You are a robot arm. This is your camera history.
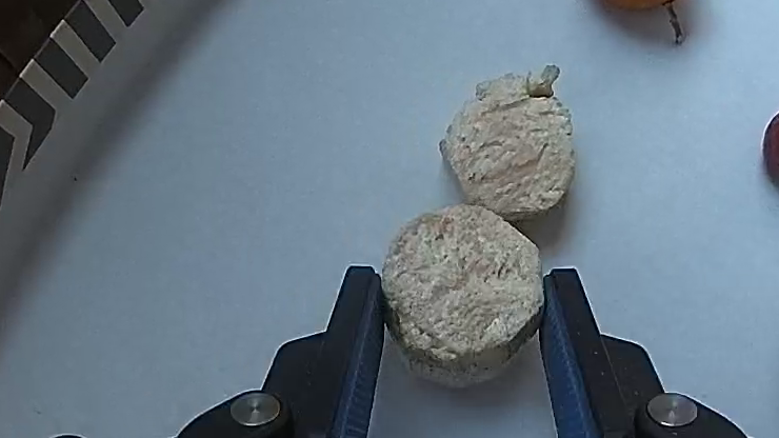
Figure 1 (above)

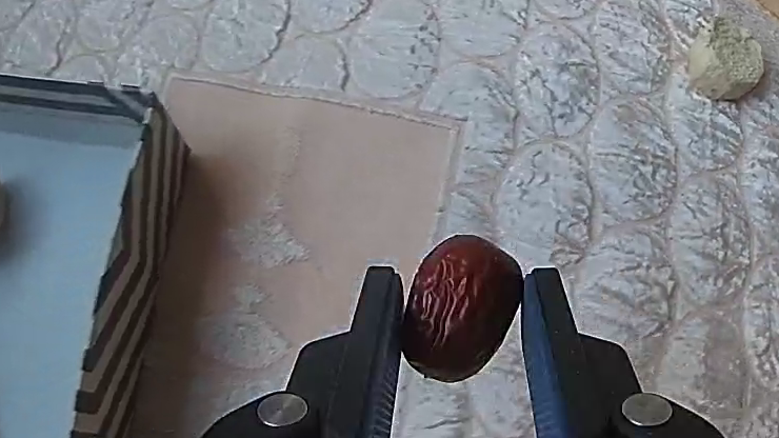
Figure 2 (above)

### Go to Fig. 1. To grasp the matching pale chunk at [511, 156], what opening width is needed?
0.027 metres.

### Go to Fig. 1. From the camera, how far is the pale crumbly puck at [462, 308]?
0.112 metres.

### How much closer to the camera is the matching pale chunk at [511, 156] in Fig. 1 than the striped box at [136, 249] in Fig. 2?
0.022 metres.

